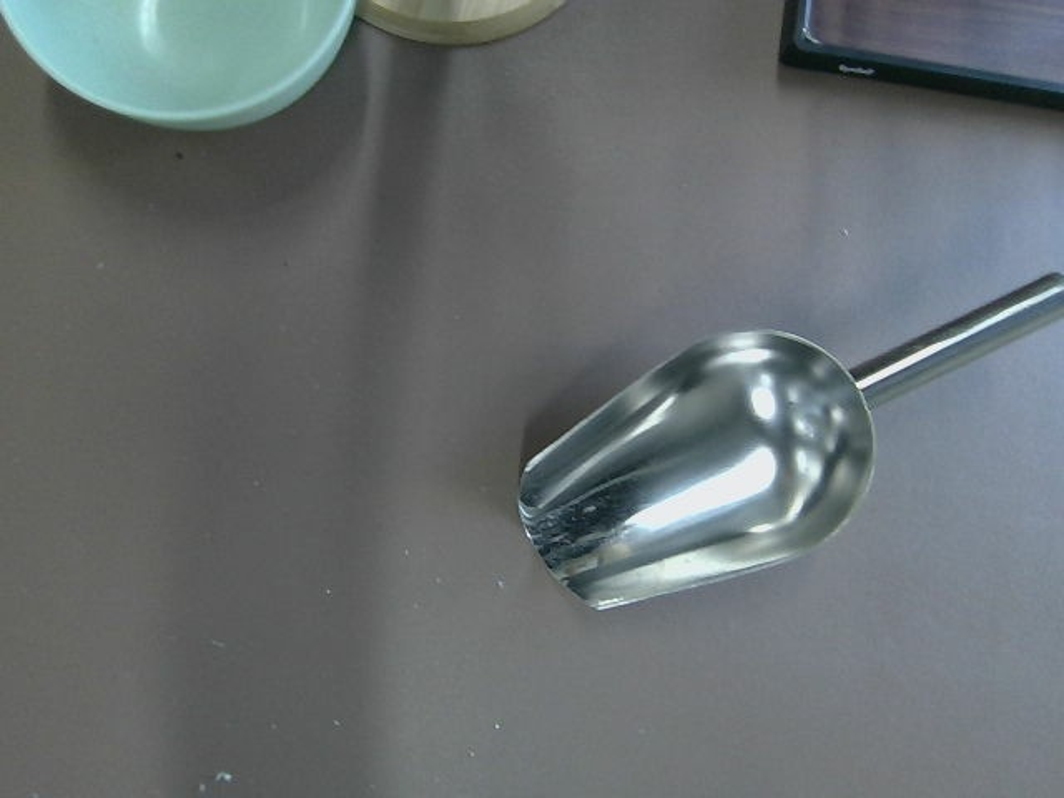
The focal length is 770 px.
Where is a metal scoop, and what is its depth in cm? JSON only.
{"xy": [733, 456], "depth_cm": 32.6}
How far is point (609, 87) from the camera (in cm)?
34.9
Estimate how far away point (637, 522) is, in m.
0.325
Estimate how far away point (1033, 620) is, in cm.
36.0
